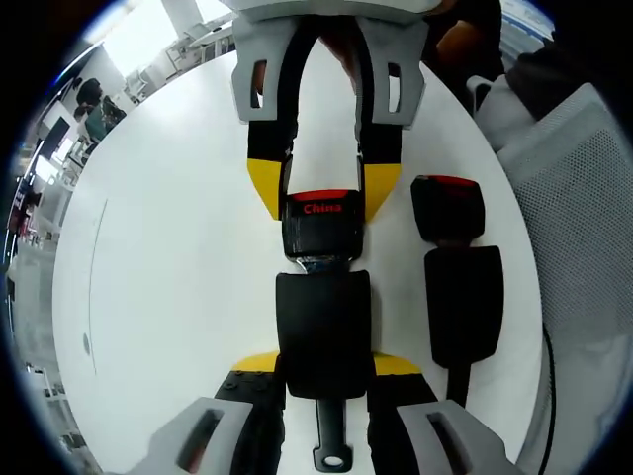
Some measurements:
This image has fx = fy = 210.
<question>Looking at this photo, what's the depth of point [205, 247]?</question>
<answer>0.152 meters</answer>
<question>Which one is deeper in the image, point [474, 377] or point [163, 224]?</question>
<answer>Point [163, 224]</answer>
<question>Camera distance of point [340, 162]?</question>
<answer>0.162 meters</answer>
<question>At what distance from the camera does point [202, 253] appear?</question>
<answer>0.151 meters</answer>
